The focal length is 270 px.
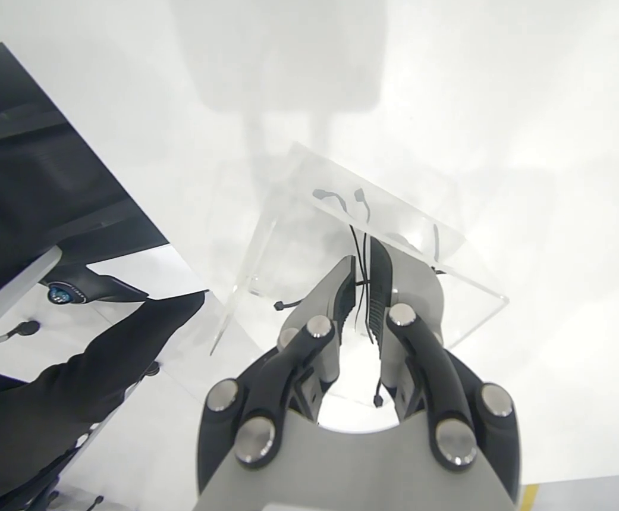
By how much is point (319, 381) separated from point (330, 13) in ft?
0.393

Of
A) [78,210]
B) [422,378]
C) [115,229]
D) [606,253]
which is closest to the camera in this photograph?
[422,378]

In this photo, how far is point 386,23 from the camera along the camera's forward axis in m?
0.084

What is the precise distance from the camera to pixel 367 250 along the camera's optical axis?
0.132 meters

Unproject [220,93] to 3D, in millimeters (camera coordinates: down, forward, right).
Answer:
(-61, 107, -32)

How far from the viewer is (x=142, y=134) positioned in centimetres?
12.2

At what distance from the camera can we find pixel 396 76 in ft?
0.300

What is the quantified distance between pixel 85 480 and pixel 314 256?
331.9 centimetres

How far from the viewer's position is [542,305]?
136mm

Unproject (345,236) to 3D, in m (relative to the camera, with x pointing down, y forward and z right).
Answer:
(-0.010, 0.132, 0.019)

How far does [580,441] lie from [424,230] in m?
0.302

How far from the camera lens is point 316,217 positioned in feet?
0.424

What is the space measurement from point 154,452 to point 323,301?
2.437 m

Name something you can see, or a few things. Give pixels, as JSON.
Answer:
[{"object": "clear acrylic stand", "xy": [395, 215]}, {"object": "black zip tie", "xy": [367, 314]}]

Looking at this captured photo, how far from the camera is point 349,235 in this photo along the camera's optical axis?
13.1cm

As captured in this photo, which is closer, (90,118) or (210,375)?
(90,118)

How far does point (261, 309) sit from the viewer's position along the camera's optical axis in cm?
17.0

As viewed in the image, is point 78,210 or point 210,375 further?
point 210,375
